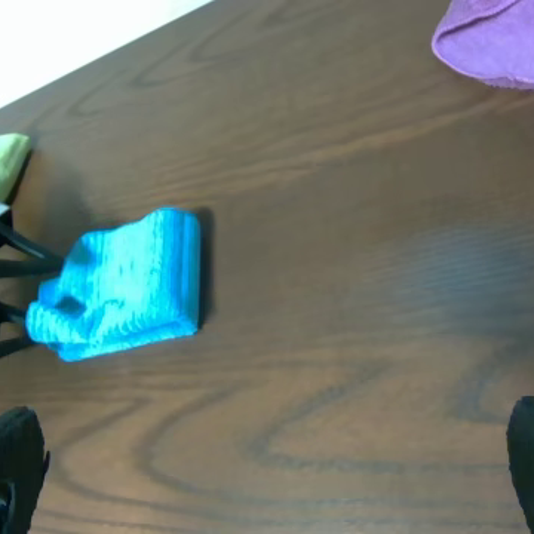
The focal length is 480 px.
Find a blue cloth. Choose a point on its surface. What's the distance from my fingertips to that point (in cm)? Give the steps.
Where the fingertips would meet: pixel (263, 441), depth ≈ 9.5 cm
Blue cloth: pixel (117, 304), depth ≈ 39.0 cm
Ahead = object depth - fingertip depth = 39.0 - 9.5 = 29.5 cm
Right of the fingertips ≈ -11.8 cm
Down from the fingertips ≈ -0.3 cm
Distance = sqrt(ahead^2 + right^2 + down^2) = sqrt(29.5^2 + (-11.8)^2 + (-0.3)^2) = 31.8 cm
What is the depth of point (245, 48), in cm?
55.2
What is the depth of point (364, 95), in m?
0.433
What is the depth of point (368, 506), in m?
0.280
